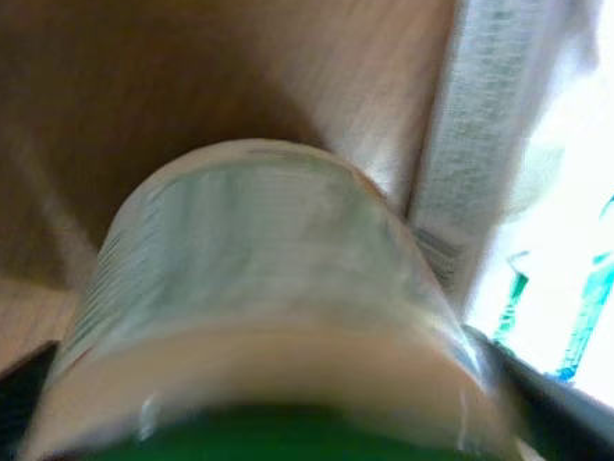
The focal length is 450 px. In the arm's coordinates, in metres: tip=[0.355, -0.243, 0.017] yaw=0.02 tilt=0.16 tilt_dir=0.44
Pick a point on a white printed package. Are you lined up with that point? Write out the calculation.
White printed package: pixel (532, 156)
Going straight down, the gripper lands at: (234, 301)
Offset right in the image ≈ 0.058 m
Offset up in the image ≈ 0.045 m
Image right, in the arm's axes = (cos(yaw), sin(yaw)) = (cos(0.02), sin(0.02)) = (1.000, 0.020)
Image up, in the arm's axes = (-sin(yaw), cos(yaw)) = (-0.020, 1.000)
Move = offset right × image right + offset up × image up = 0.058 × (1.000, 0.020) + 0.045 × (-0.020, 1.000) = (0.057, 0.046) m
Goal = tip + move = (0.355, -0.243) + (0.057, 0.046) = (0.412, -0.197) m
Distance to move = √(0.057² + 0.046²) = 0.073 m
Lined up (within 0.02 m)? 0.073 ≥ 0.02, so no
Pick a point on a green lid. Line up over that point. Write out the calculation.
Green lid: pixel (254, 436)
Going straight down, the gripper lands at: (234, 301)
Offset right in the image ≈ -0.005 m (measured in the arm's xy plane; from this camera angle, the point appears right of the landing spot)
Offset up in the image ≈ 0.023 m (measured in the arm's xy plane; from this camera angle, the point appears below the landing spot)
Image right, in the arm's axes = (cos(yaw), sin(yaw)) = (cos(0.02), sin(0.02)) = (1.000, 0.020)
Image up, in the arm's axes = (-sin(yaw), cos(yaw)) = (-0.020, 1.000)
Move = offset right × image right + offset up × image up = -0.005 × (1.000, 0.020) + 0.023 × (-0.020, 1.000) = (-0.005, 0.023) m
Goal = tip + move = (0.355, -0.243) + (-0.005, 0.023) = (0.350, -0.220) m
Distance to move = √((-0.005)² + 0.023²) = 0.024 m
Lined up already (within 0.02 m)? 0.024 ≥ 0.02, so no
